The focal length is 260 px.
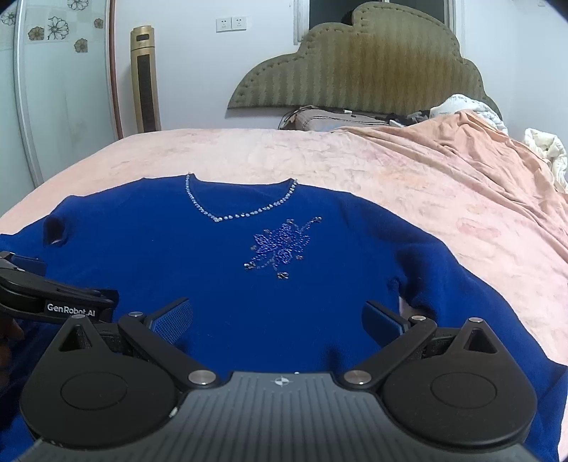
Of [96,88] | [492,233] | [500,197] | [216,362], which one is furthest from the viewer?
[96,88]

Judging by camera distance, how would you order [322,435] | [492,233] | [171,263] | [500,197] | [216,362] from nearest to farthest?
[322,435] → [216,362] → [171,263] → [492,233] → [500,197]

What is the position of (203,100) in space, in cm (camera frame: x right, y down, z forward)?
(-46.0, -81.1, 136.5)

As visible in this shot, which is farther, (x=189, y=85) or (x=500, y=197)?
(x=189, y=85)

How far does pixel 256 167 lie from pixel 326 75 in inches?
46.77

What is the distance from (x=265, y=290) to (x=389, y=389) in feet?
0.606

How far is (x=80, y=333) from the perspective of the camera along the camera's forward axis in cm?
6.8

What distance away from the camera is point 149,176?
454 millimetres

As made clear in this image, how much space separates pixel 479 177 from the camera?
434 millimetres

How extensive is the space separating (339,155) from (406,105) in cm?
129.3

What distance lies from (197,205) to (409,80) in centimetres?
164.6

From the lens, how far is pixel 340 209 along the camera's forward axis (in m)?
0.338

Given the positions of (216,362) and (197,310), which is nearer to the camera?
(216,362)

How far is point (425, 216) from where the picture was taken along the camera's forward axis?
13.66 inches

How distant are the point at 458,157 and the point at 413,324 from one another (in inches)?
25.24

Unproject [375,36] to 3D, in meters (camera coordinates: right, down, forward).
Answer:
(0.562, -1.194, 1.159)

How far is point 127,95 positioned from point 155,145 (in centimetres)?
109.2

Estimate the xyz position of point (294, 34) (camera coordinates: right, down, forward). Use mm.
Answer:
(75, -1176, 1200)

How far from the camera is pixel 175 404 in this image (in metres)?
0.045

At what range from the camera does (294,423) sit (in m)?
0.043

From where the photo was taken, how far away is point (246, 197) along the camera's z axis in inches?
14.74

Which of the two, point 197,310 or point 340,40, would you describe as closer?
point 197,310

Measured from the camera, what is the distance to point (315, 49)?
121.6 cm
